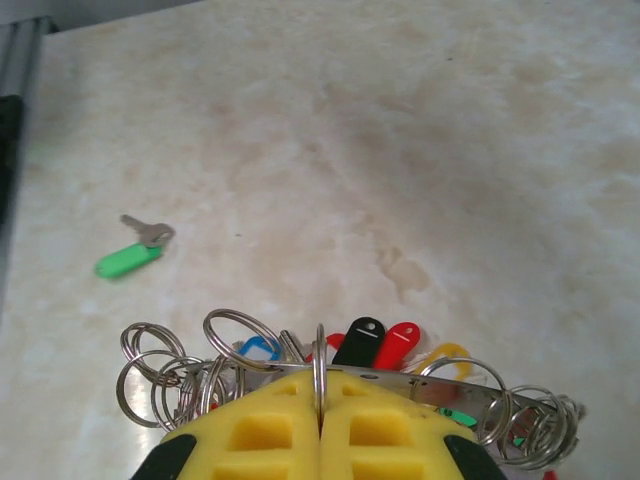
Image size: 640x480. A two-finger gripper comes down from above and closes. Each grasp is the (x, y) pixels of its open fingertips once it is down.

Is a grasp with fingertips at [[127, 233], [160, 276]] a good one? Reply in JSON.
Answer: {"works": true}

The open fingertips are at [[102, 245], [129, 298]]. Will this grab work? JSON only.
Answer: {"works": true}

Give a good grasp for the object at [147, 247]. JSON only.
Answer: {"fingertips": [[118, 245], [139, 281]]}

